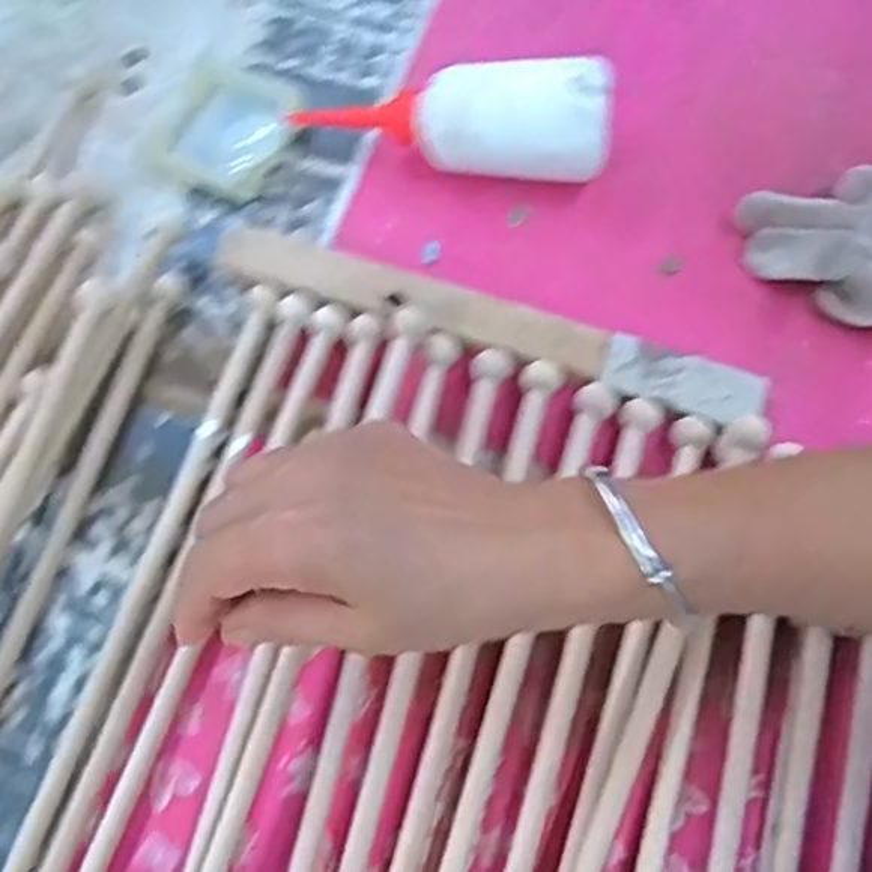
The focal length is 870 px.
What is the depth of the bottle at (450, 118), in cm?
49.1
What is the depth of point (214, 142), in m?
0.515
